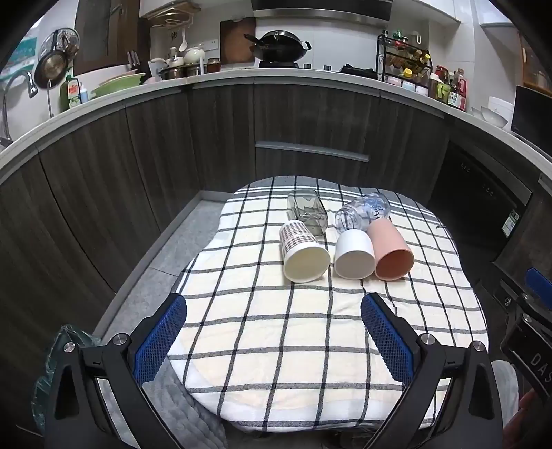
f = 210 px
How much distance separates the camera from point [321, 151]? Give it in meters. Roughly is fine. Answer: About 0.99 m
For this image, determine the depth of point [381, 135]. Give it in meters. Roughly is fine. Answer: About 0.85 m
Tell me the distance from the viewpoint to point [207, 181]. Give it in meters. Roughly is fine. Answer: About 1.27 m
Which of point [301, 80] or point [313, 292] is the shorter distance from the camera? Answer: Point [313, 292]
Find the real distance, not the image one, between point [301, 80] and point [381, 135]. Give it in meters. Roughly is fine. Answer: About 0.45 m
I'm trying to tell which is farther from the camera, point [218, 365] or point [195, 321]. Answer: Point [195, 321]
